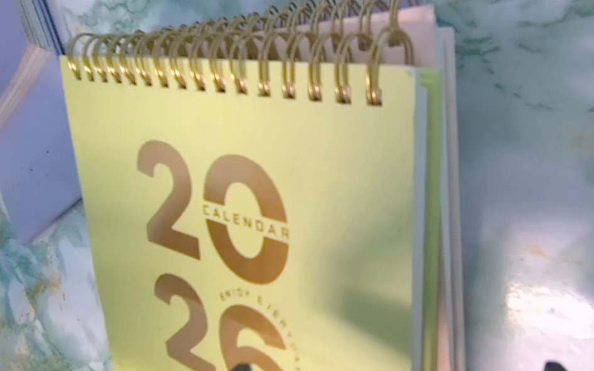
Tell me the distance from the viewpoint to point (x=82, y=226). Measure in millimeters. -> Roughly 293mm.
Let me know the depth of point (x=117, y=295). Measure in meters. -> Looks like 0.195m.
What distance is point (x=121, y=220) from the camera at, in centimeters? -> Roughly 17.7cm from the viewpoint.
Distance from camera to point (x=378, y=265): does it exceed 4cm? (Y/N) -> Y.
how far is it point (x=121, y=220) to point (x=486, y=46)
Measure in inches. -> Best guess: 5.6in.
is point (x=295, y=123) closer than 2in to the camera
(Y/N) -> N.
